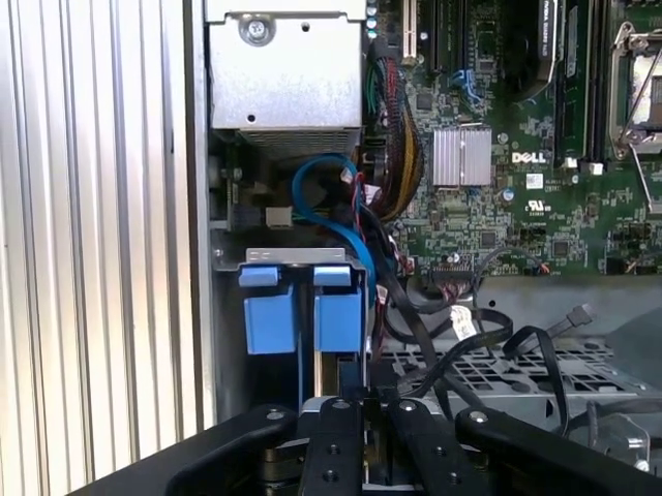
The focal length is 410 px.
The point at (370,283) and the point at (66,347): which one is nearer to the camera?
A. the point at (66,347)
B. the point at (370,283)
=> B. the point at (370,283)
Checking: how far is the point at (179,260) from my camera right now?
A. 48 centimetres
B. 34 centimetres
=> B. 34 centimetres
Okay, the point at (249,53) versus the point at (173,438): which one's closer to the camera?
A. the point at (249,53)
B. the point at (173,438)
=> A. the point at (249,53)
I need to know which is nearer the camera, the point at (513,250) or the point at (212,453).
A. the point at (513,250)
B. the point at (212,453)
=> B. the point at (212,453)
Calculate the distance from the point at (179,260) to the point at (212,453).
A. 27 centimetres
B. 18 centimetres
=> A. 27 centimetres
